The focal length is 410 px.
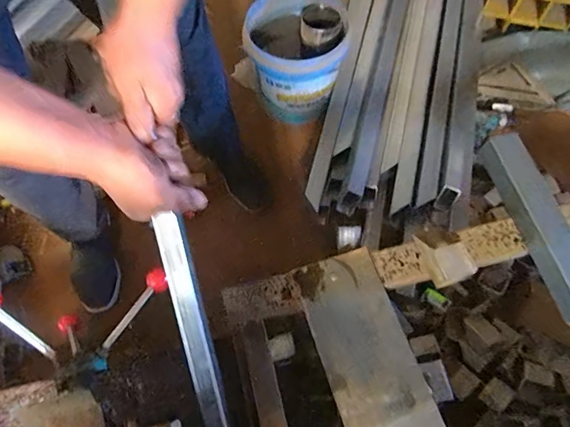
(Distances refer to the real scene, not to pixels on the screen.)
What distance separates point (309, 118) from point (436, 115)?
32.7 cm

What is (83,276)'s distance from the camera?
92.7cm

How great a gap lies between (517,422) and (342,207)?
1.805 feet

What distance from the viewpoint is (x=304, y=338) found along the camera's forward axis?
0.511 m

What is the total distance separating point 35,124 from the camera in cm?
35.8

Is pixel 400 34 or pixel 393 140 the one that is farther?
pixel 400 34

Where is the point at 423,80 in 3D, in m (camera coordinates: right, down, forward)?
(0.354, -0.343, 1.071)

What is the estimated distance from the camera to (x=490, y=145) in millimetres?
584

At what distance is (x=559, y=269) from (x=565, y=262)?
1.2 centimetres

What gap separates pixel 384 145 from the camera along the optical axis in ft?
3.338

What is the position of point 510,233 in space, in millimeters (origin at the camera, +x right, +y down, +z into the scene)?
(302, 27, 564)

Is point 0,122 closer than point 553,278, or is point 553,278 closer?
point 0,122

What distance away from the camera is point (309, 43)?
1.027m

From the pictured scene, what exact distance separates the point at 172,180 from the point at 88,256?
2.020ft

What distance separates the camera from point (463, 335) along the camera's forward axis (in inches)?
34.61

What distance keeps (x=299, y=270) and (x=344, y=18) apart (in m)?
0.748

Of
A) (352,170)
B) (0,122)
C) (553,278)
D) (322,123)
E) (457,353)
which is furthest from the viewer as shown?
(322,123)

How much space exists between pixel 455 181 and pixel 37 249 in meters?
1.033

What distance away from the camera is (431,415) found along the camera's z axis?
0.468 metres

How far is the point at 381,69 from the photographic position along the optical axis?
1.078 metres

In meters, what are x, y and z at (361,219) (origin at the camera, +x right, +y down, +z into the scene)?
(0.182, 0.015, 0.997)

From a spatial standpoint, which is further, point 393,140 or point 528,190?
point 393,140

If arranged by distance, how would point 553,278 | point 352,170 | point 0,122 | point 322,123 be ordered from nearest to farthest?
1. point 0,122
2. point 553,278
3. point 352,170
4. point 322,123
